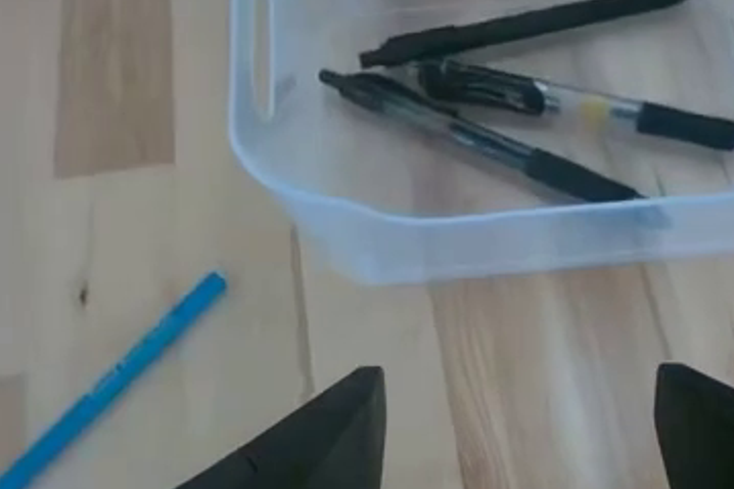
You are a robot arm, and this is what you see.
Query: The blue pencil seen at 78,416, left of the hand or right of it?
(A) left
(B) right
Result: A
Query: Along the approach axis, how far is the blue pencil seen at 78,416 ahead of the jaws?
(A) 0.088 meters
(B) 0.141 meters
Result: A
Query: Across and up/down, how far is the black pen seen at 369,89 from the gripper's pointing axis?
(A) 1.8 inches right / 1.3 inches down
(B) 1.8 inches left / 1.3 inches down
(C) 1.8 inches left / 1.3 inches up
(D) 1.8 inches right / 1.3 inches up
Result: C
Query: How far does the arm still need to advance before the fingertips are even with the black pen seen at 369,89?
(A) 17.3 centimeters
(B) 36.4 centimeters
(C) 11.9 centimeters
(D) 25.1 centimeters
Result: A
